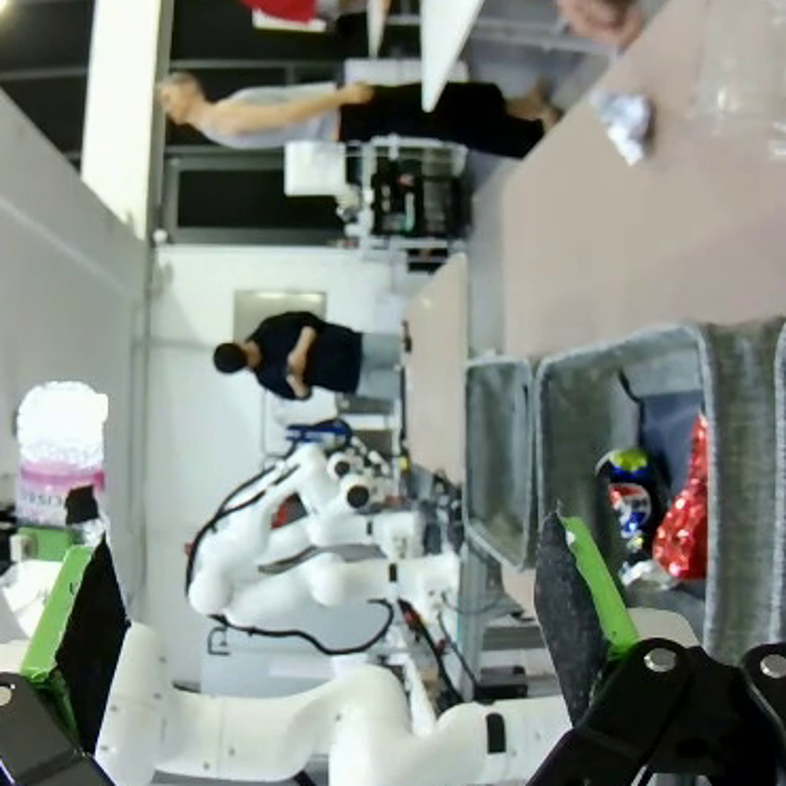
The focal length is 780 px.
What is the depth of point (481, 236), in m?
4.347
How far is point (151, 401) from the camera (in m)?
5.938
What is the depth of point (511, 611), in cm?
195.4
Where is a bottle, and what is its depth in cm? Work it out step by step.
Position in the image: (62, 416)
Endpoints: (60, 525), (62, 381)
Size in pixels = √((62 − 60)² + (525 − 381)²) = 144 px
Physical size ≈ 9.5 cm
Distance from the camera = focal length × physical size ÷ size in pixels = 780 × 9.5 ÷ 144 = 51.5 cm
